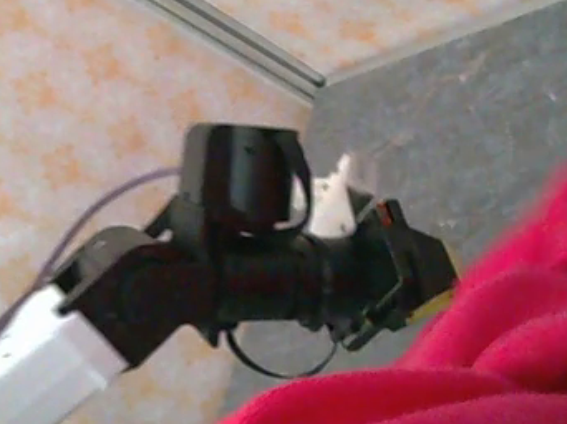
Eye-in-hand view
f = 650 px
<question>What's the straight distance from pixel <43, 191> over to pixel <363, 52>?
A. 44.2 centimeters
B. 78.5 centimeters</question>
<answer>A.</answer>
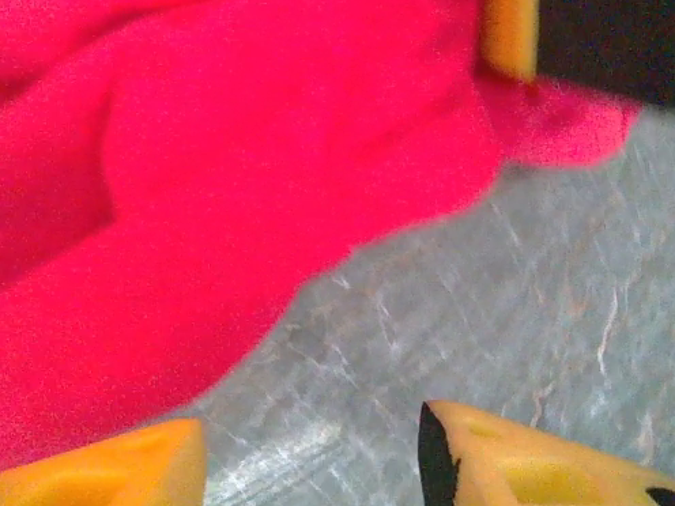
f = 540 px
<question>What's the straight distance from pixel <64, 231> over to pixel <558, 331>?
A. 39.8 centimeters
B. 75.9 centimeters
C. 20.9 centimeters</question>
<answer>C.</answer>
